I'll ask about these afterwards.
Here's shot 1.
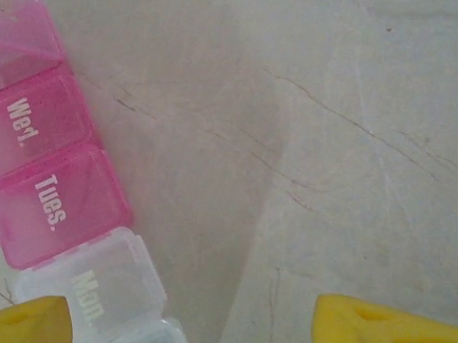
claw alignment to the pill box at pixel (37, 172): Left: 4.8 cm / up: 1.2 cm
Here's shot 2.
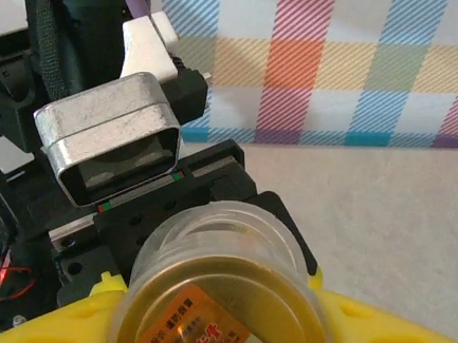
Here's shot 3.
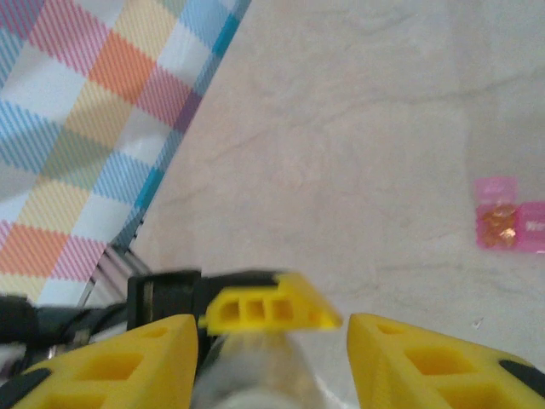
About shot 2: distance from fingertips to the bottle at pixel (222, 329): 2.4 cm
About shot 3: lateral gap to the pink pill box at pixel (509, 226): Right: 19.2 cm
